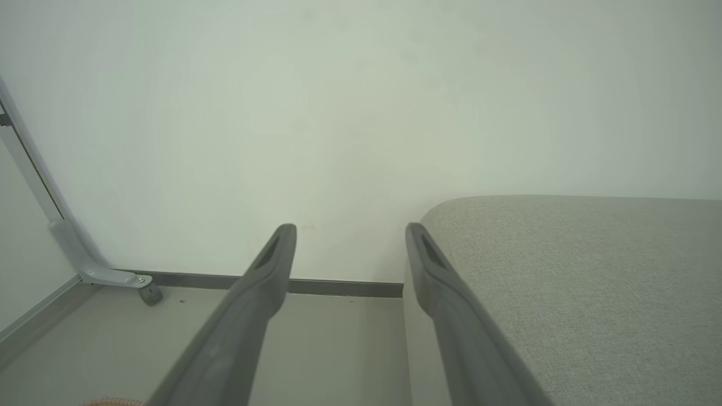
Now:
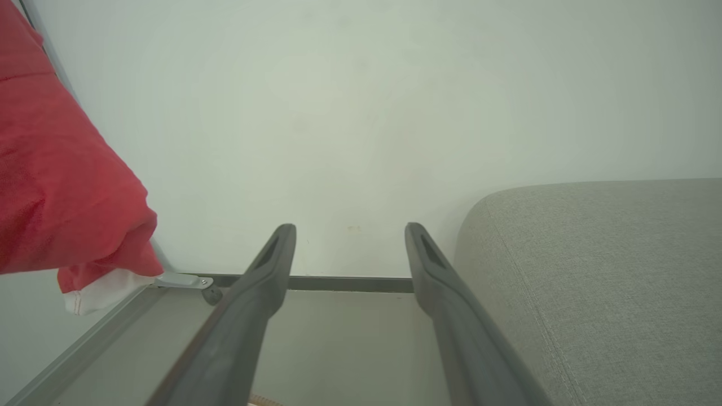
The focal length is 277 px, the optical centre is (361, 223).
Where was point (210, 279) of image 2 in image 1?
[148, 278]
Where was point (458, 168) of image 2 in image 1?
[415, 173]
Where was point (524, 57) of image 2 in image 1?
[483, 65]
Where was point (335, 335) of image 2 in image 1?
[283, 340]
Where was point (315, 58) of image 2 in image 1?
[268, 44]
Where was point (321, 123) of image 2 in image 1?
[274, 115]
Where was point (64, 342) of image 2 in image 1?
out of view
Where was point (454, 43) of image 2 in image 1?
[414, 43]
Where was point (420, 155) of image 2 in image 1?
[377, 157]
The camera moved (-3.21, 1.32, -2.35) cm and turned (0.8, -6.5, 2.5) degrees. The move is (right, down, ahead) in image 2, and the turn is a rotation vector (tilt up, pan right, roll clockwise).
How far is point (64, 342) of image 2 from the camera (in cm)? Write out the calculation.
In image 1: out of view, so can't triangulate
Estimated depth: about 60.1 cm
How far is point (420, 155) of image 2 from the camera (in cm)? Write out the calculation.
In image 1: (377, 157)
Lens distortion: small
Corrected for the turn = (377, 157) rotated by (-0.8, 6.5, -2.5) degrees = (406, 159)
Disparity in x = 406 - 420 = -14 px
Pixels from centre = 406 - 361 = 45 px
Depth = (focal length * move right - pixels from centre * move ahead) / disparity = (277 * (-3.21) - 45 * (-2.35)) / (-14) = (-889.17 - (-105.75)) / (-14) = -783.42 / (-14) = 56.0 cm
